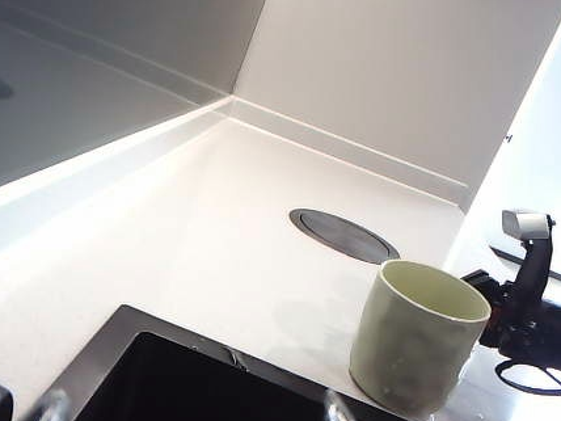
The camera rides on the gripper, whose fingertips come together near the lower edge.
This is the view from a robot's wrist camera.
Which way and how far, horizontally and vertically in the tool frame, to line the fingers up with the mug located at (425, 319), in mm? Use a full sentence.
In the gripper's frame, pointing the fingers straight at the mug located at (425, 319) calls for a shift of 134mm to the right and 222mm down.

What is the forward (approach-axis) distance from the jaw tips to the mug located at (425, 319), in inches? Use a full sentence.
To be level with the mug located at (425, 319), the gripper must still advance 10.5in.

